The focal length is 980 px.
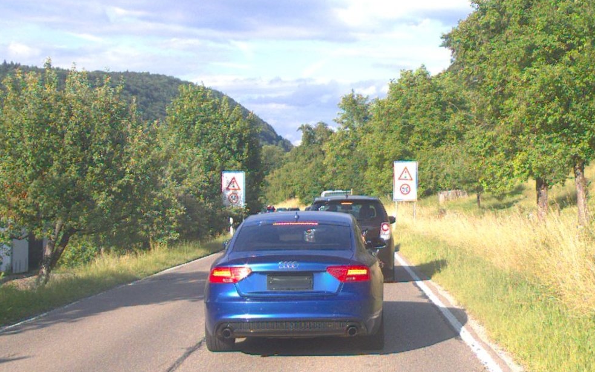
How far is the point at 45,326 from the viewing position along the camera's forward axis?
43.6 feet

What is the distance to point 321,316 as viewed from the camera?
9.03m

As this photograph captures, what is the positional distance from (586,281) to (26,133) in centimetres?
2100

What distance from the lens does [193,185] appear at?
172ft

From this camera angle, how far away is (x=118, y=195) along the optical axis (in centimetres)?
3216

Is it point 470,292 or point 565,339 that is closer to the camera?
point 565,339

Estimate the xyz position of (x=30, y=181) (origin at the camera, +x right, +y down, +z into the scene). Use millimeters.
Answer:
(-7794, -135, 29455)

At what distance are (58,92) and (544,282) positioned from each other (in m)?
20.4

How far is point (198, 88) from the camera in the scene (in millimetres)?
62475

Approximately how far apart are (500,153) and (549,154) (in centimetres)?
533

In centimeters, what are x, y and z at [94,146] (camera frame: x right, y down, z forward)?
(-607, -113, 3005)

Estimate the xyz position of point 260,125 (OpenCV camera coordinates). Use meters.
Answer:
(-2.30, -3.68, 62.70)

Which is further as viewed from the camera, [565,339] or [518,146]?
[518,146]

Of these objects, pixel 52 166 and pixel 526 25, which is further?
pixel 52 166

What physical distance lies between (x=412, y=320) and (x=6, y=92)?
825 inches

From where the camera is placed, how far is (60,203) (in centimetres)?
2938

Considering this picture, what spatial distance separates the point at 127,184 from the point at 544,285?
60.0 ft

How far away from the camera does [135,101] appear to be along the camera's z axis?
32.2 m

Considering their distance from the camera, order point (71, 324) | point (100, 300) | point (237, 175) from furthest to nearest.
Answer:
point (237, 175), point (100, 300), point (71, 324)

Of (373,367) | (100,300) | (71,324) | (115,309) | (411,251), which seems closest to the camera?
(373,367)

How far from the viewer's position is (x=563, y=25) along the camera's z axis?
24.0 metres

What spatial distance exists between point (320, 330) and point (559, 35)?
17085 mm

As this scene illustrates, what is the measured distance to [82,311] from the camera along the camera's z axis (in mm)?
15052
